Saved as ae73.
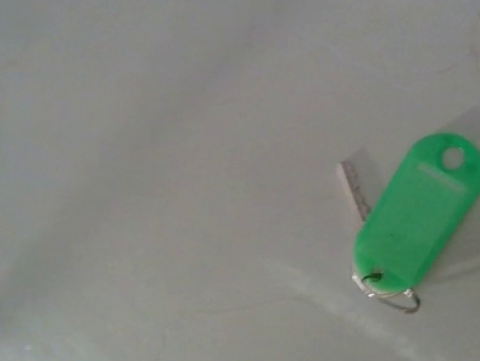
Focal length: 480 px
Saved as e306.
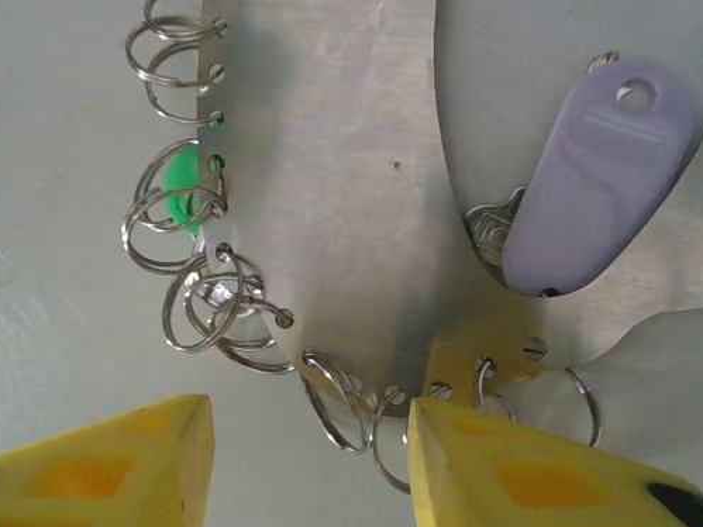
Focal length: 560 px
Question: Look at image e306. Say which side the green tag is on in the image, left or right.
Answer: left

